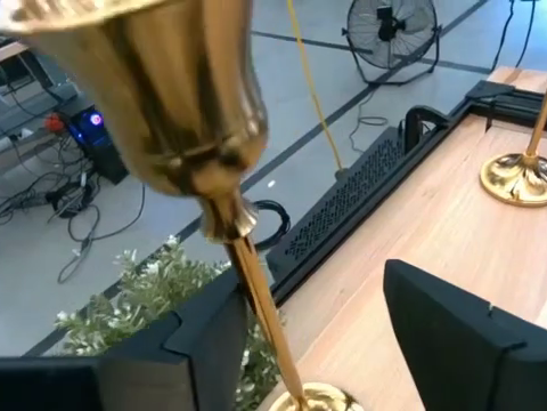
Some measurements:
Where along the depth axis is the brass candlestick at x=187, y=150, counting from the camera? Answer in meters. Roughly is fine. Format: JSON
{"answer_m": 0.06}
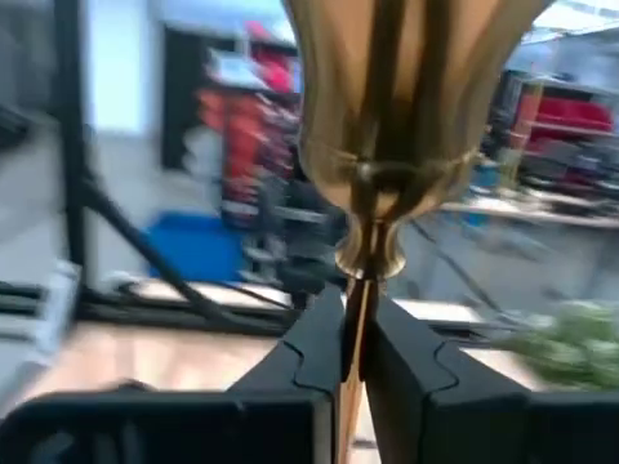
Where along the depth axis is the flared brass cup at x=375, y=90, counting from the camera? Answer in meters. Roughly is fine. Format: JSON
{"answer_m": 0.07}
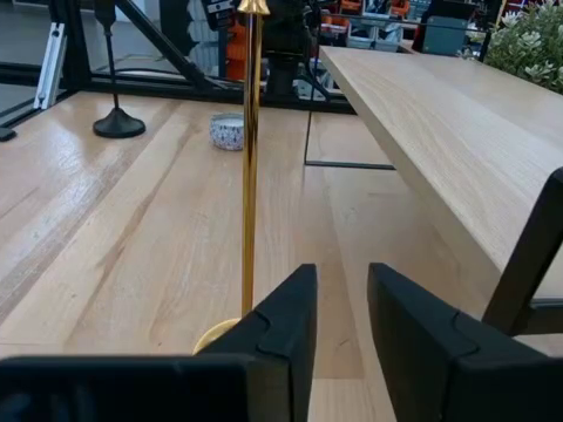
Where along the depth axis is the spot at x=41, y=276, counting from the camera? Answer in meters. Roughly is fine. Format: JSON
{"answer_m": 0.29}
